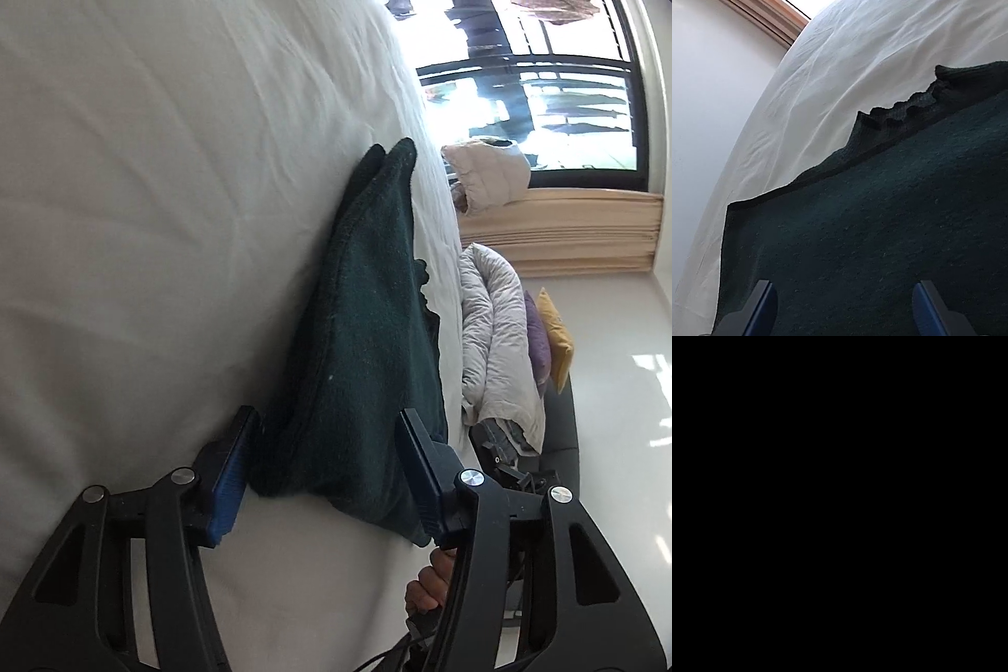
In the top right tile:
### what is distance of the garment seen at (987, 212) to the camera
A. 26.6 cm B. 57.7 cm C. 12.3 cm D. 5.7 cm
C. 12.3 cm

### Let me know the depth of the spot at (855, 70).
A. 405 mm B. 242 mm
A. 405 mm

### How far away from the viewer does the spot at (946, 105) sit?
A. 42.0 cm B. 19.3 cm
B. 19.3 cm

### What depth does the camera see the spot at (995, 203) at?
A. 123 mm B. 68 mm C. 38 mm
A. 123 mm

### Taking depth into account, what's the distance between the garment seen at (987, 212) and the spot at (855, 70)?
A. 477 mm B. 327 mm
B. 327 mm

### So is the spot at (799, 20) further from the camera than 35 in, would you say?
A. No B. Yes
B. Yes

